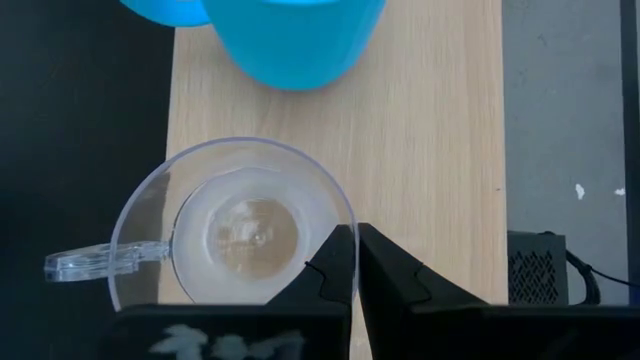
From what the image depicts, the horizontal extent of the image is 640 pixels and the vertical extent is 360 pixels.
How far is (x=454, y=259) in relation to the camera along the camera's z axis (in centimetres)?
17.3

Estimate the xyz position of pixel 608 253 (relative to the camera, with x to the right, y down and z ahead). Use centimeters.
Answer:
(105.4, 26.8, 117.7)

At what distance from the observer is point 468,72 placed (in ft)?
0.594

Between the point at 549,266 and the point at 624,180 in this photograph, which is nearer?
the point at 549,266

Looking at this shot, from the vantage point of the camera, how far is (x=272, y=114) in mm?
179

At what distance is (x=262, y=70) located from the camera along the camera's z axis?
15.3 cm

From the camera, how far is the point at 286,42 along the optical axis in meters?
0.127

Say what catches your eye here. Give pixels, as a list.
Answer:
- glass cup (241,230)

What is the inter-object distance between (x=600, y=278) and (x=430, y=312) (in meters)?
1.539

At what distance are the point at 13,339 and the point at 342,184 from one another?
286 millimetres

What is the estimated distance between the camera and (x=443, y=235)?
17.4cm

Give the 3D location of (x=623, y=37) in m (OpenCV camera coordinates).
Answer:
(1.195, -0.567, 1.272)

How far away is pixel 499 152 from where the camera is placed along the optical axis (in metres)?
0.177

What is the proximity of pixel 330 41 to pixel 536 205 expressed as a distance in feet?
4.252

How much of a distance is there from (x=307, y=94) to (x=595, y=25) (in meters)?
1.608

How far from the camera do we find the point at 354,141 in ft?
0.579

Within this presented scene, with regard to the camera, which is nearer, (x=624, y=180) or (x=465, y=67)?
(x=465, y=67)

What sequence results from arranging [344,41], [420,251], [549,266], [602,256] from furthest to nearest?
[602,256] > [549,266] > [420,251] > [344,41]
